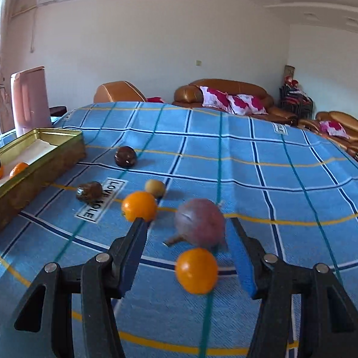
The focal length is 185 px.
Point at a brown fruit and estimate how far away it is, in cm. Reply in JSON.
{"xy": [89, 191], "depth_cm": 21.2}
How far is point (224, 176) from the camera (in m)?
0.298
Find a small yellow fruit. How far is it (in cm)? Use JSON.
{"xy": [155, 188], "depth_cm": 23.9}
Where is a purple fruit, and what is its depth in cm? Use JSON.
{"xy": [200, 227], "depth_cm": 15.9}
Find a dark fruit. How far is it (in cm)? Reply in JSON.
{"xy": [125, 156], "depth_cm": 30.7}
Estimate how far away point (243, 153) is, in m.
0.368
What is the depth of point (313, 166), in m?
0.318
